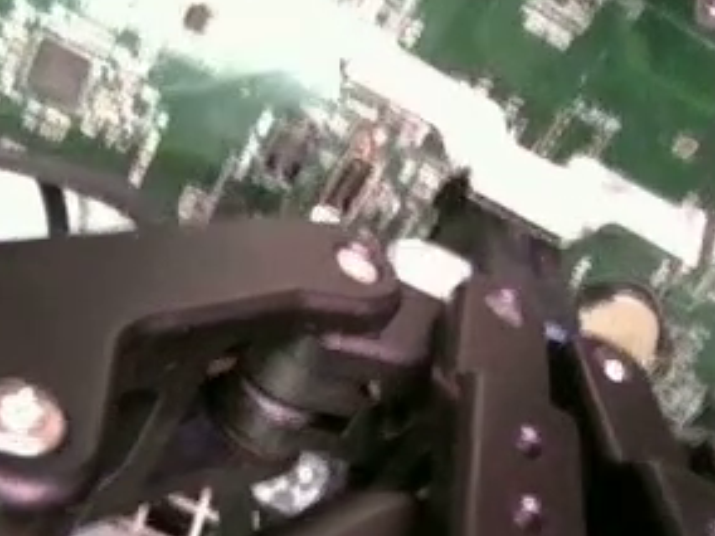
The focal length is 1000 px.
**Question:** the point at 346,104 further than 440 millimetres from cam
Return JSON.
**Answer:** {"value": false}

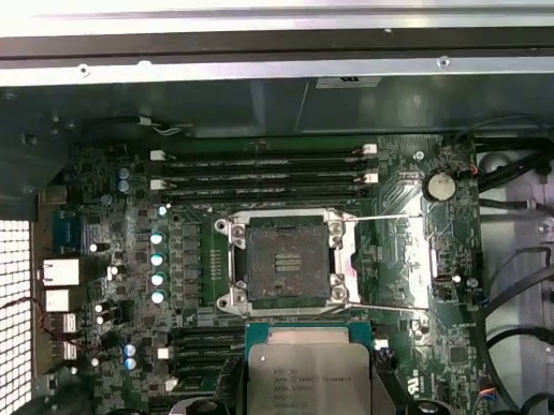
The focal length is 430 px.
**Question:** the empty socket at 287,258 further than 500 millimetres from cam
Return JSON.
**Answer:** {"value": false}

